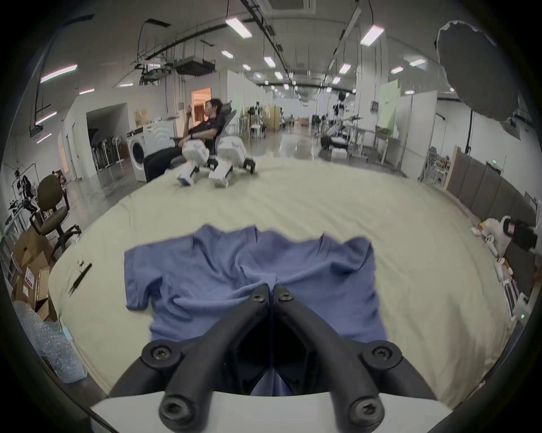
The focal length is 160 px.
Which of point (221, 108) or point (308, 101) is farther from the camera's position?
point (308, 101)

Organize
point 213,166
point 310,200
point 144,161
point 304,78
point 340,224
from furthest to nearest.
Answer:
point 304,78 → point 144,161 → point 213,166 → point 310,200 → point 340,224

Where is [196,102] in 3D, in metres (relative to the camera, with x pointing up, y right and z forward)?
(4.903, -3.183, 5.229)

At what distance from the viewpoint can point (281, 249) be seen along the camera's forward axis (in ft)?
1.059

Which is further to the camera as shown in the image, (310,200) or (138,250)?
(310,200)

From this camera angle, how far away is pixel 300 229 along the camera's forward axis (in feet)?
1.248

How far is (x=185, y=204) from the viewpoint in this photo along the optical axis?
477mm

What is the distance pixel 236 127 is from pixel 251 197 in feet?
21.270

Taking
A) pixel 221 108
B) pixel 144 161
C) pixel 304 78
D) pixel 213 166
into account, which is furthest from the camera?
pixel 304 78

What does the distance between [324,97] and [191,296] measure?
723.1 cm

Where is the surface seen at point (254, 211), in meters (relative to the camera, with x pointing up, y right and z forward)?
(0.014, -0.047, 0.441)

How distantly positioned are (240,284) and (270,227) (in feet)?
0.560

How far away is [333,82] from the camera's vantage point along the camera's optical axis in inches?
181.04

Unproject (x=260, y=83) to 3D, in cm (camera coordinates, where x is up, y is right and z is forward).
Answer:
(556.9, -42.7, 516.2)

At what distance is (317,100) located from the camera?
16.956 ft

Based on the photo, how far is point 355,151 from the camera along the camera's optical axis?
141.39 inches

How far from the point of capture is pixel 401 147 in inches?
99.66

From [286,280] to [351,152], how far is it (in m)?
4.125

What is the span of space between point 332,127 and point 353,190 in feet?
12.246

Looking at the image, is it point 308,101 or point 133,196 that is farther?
point 308,101

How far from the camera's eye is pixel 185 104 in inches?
204.50

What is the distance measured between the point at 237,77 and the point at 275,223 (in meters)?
7.232

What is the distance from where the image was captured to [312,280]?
0.844 ft
